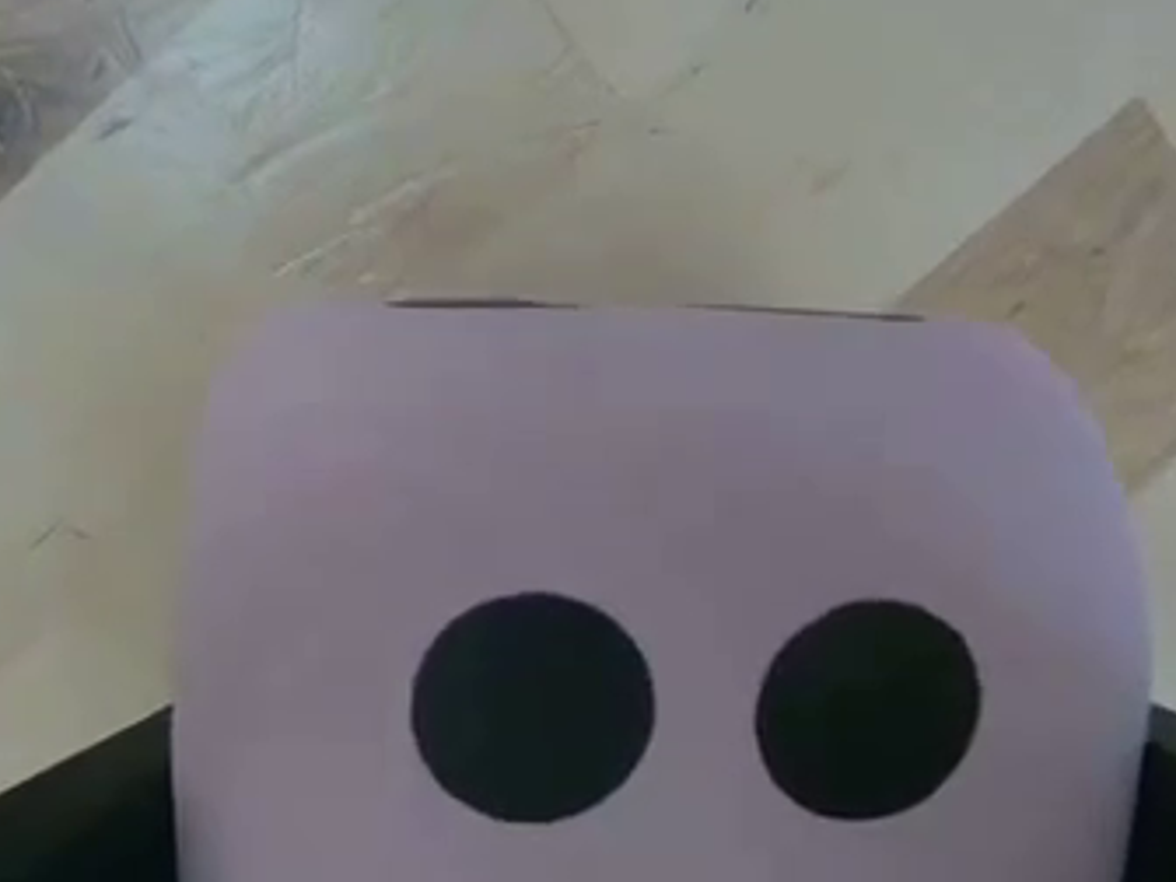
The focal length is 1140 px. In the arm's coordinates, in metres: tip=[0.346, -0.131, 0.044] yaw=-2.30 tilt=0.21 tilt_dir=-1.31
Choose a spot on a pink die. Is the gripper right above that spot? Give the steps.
Pink die: at (666, 670)
Where the gripper would land: (658, 740)
Gap right in the image ≈ -0.005 m
Gap up in the image ≈ 0.014 m
Image right, in the arm's axes = (cos(yaw), sin(yaw)) = (cos(-2.30), sin(-2.30)) = (-0.666, -0.746)
Image up, in the arm's axes = (-sin(yaw), cos(yaw)) = (0.746, -0.666)
Move = gap right * image right + gap up * image up = -0.005 * (-0.666, -0.746) + 0.014 * (0.746, -0.666) = (0.014, -0.006) m
New position = tip + move = (0.346, -0.131) + (0.014, -0.006) = (0.360, -0.137) m
Distance to move = sqrt(0.014^2 + (-0.006)^2) = 0.015 m
Lined up (within 0.02 m)? 0.015 < 0.02, so yes
